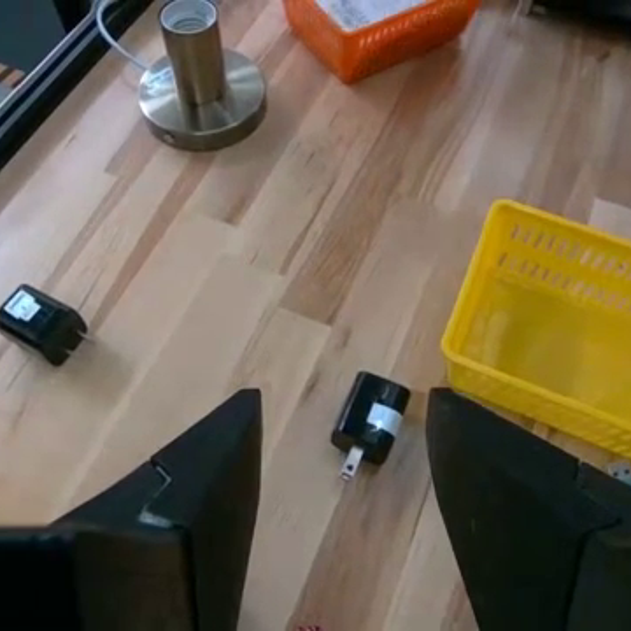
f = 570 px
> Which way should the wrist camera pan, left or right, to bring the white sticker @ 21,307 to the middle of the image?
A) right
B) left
B
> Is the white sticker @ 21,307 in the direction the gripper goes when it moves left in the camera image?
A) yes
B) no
A
